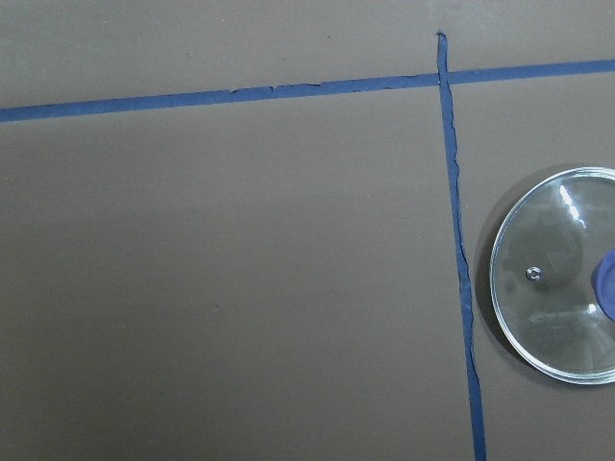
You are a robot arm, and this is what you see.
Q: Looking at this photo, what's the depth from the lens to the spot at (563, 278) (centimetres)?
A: 35.3
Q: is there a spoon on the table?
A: No, there's no spoon in view.
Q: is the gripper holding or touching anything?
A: Nothing visible, no gripper in view
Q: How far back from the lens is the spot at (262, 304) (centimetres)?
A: 34.2
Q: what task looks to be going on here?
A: Probably moving something within a taped-off tabletop area, but the exact task isn't clear from this frame.
